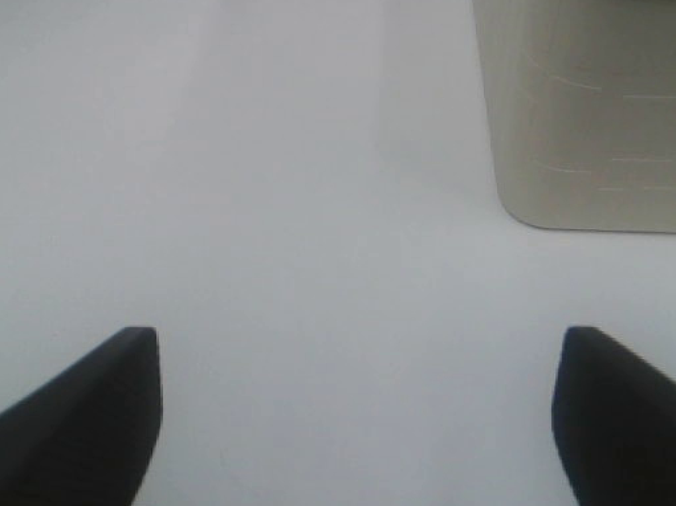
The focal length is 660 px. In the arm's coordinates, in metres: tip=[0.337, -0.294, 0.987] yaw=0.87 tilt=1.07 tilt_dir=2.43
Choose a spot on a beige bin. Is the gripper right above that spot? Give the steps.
Beige bin: at (635, 92)
Where the gripper would land: below the image
Offset right in the image ≈ 0.149 m
Offset up in the image ≈ 0.209 m
Image right, in the arm's axes = (cos(yaw), sin(yaw)) = (cos(0.87), sin(0.87)) = (0.645, 0.764)
Image up, in the arm's axes = (-sin(yaw), cos(yaw)) = (-0.764, 0.645)
Move = offset right · image right + offset up · image up = 0.149 · (0.645, 0.764) + 0.209 · (-0.764, 0.645) = (-0.064, 0.249) m
Target = tip + move = (0.337, -0.294) + (-0.064, 0.249) = (0.273, -0.045) m
Length of the move = √((-0.064)² + 0.249²) = 0.257 m
Lined up (within 0.02 m)? 0.257 ≥ 0.02, so no
